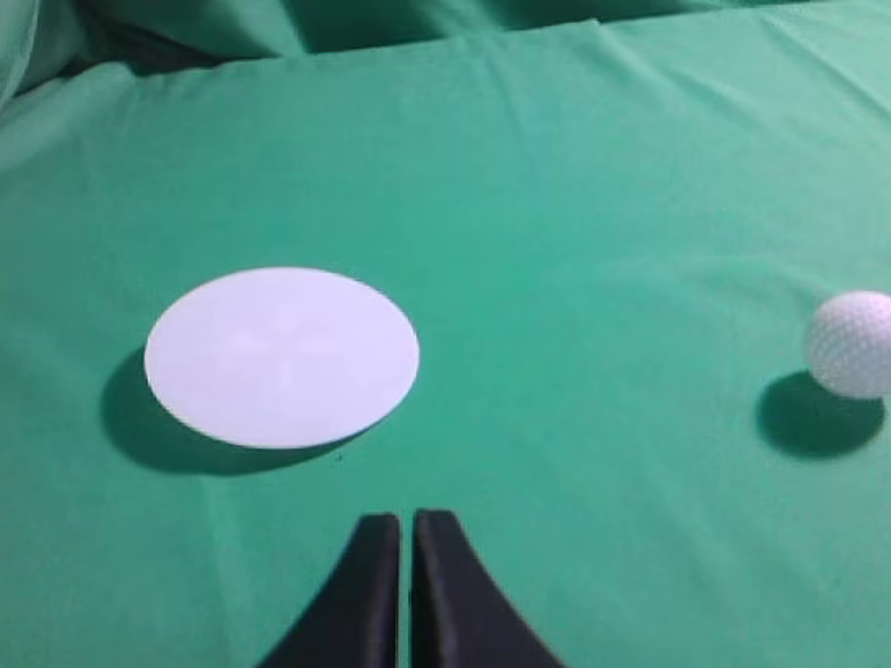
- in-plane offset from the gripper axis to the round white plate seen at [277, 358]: 5.6 cm to the left, 5.1 cm down
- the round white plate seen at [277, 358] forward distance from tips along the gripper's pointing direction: 22.7 cm
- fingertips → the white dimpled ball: 24.1 cm
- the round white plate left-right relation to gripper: left
